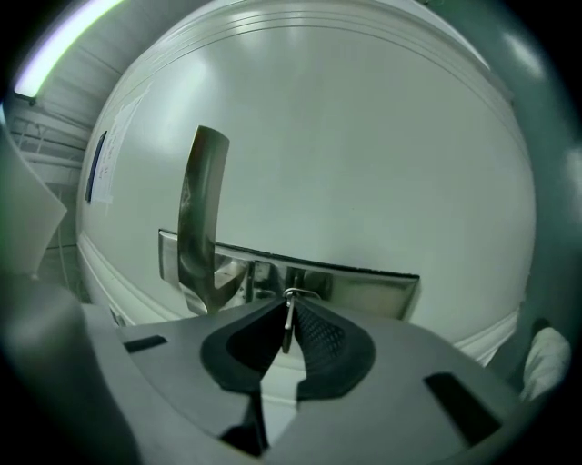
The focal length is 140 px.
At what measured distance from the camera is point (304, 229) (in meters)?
0.127

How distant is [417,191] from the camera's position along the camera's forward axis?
0.113m

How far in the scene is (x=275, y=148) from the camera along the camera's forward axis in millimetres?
127

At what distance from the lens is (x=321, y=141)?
4.82 inches

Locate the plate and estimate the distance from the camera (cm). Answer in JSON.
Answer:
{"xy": [365, 283], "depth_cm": 11.5}

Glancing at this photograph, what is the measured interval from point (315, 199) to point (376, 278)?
0.313 feet

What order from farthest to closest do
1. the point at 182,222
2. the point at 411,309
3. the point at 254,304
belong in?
1. the point at 411,309
2. the point at 254,304
3. the point at 182,222

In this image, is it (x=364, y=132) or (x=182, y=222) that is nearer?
(x=182, y=222)

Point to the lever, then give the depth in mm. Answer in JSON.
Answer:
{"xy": [199, 218], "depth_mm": 69}

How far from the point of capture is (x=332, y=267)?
4.77 inches

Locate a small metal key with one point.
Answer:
[287, 319]

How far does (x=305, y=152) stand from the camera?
0.125 meters

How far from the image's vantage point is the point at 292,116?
0.407 ft

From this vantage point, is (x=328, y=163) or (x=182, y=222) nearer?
(x=182, y=222)

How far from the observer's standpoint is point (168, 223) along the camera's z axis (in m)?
0.145

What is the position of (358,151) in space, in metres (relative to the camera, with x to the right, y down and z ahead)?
(0.066, -0.079, 0.119)

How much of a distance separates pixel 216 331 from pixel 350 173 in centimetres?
15.3

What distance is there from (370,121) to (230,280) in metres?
0.214

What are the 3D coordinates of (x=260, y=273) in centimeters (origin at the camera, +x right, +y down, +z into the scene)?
(-2.9, 4.0, 12.2)

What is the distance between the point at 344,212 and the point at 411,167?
9.5 centimetres
